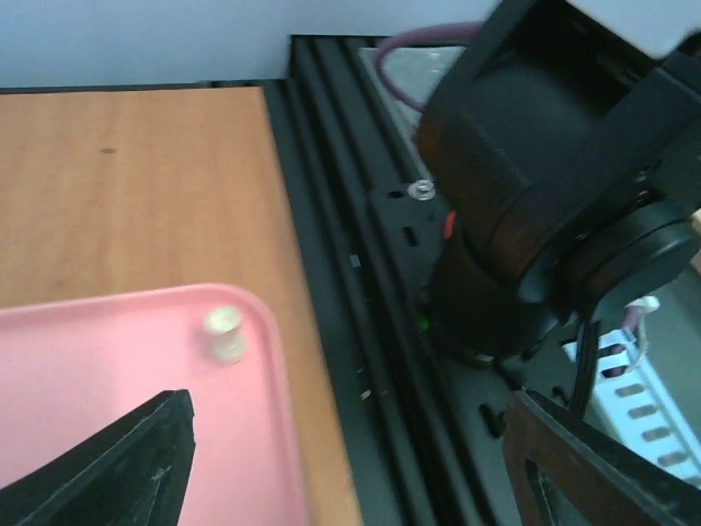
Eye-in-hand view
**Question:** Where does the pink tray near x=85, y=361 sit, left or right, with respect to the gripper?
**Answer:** left

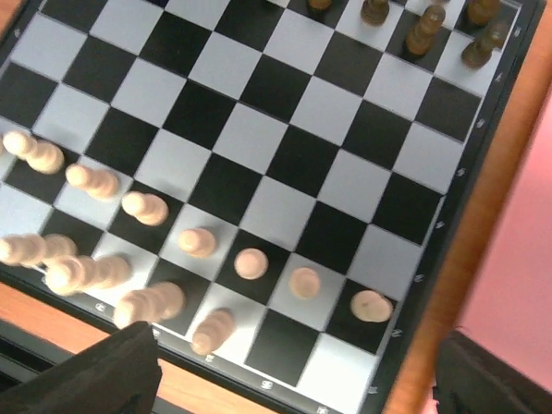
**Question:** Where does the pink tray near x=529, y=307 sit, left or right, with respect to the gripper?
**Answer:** right

